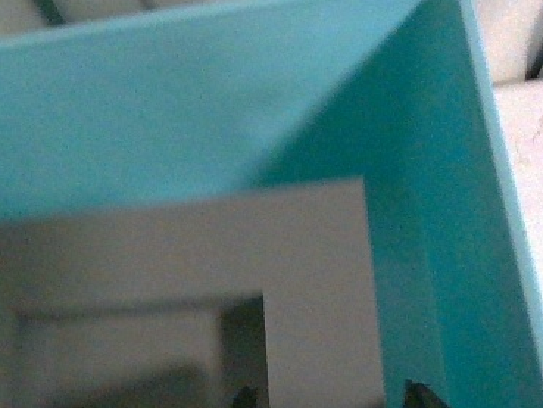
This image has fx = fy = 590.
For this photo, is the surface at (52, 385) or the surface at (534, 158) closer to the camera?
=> the surface at (52, 385)
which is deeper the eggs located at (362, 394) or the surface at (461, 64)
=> I can't tell, because I don't see any eggs.
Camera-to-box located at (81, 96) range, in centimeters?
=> 21.0 cm
